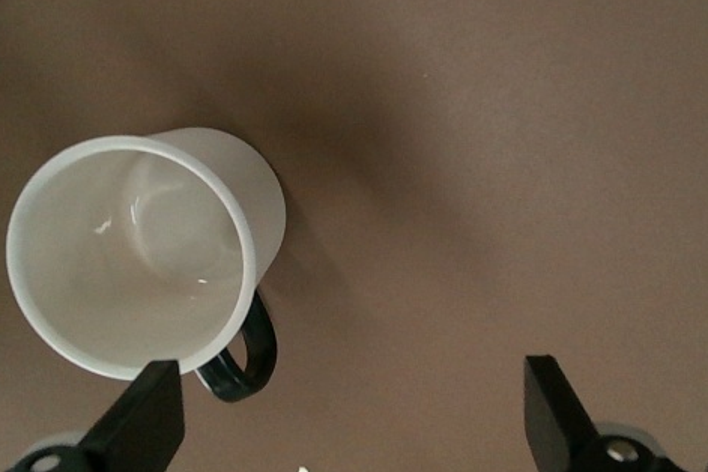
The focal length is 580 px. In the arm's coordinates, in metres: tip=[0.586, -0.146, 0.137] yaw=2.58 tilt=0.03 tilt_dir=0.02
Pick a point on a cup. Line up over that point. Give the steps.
Cup: pixel (143, 241)
Where the gripper would land: (375, 234)
Error right in the image ≈ -0.122 m
Error up in the image ≈ -0.003 m
Image right, in the arm's axes = (cos(yaw), sin(yaw)) = (cos(2.58), sin(2.58)) = (-0.846, 0.533)
Image up, in the arm's axes = (-sin(yaw), cos(yaw)) = (-0.533, -0.846)
Move = error right × image right + error up × image up = -0.122 × (-0.846, 0.533) + (-0.003) × (-0.533, -0.846) = (0.105, -0.062) m
New position = tip + move = (0.586, -0.146) + (0.105, -0.062) = (0.691, -0.208) m
Distance to move = √(0.105² + (-0.062)²) = 0.122 m
Already lined up (within 0.02 m)? 0.122 ≥ 0.02, so no
